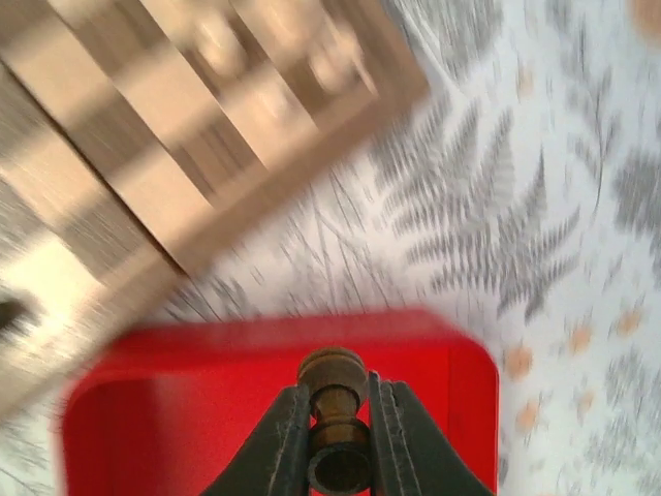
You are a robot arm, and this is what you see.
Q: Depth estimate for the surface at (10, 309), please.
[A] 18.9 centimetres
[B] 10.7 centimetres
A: [A] 18.9 centimetres
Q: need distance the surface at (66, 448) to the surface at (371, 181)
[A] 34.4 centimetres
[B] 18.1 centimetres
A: [B] 18.1 centimetres
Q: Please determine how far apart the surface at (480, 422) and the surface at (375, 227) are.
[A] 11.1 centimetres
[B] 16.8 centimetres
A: [A] 11.1 centimetres
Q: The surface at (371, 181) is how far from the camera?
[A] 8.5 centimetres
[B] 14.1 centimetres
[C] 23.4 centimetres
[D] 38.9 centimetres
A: [C] 23.4 centimetres
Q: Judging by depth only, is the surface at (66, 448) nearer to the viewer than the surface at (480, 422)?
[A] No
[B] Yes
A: [B] Yes
